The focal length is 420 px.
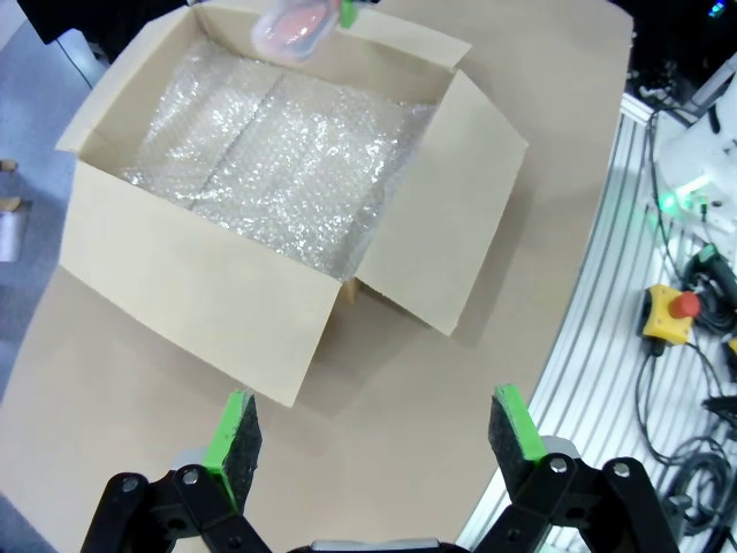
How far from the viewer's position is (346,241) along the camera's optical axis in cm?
44.2

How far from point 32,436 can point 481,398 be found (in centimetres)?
57.0

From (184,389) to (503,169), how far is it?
417 mm

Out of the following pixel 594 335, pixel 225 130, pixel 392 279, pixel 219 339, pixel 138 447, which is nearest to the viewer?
pixel 392 279

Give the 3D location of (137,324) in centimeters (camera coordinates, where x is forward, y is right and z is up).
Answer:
(43.2, -26.6, -4.8)

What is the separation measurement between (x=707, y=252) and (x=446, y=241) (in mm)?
549

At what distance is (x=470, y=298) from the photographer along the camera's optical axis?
439mm

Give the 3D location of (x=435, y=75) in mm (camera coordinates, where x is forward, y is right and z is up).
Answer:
(411, 74, 225)

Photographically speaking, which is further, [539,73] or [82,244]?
[539,73]

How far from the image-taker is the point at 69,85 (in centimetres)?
162.6

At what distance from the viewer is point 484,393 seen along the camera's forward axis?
417mm

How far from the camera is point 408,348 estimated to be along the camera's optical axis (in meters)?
0.43

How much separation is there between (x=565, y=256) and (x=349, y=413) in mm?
301

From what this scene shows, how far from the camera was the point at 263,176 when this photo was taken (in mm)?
461

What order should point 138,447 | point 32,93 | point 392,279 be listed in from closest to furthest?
point 392,279 → point 138,447 → point 32,93

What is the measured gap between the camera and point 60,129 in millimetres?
1553

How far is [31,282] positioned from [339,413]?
67.61 inches

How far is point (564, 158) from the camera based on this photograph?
0.48m

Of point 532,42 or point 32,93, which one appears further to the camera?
point 32,93

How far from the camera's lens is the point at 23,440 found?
396mm

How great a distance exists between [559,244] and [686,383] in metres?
0.40

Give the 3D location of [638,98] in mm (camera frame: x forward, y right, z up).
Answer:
(1527, 1263, 860)

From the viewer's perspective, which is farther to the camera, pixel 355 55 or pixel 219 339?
pixel 355 55
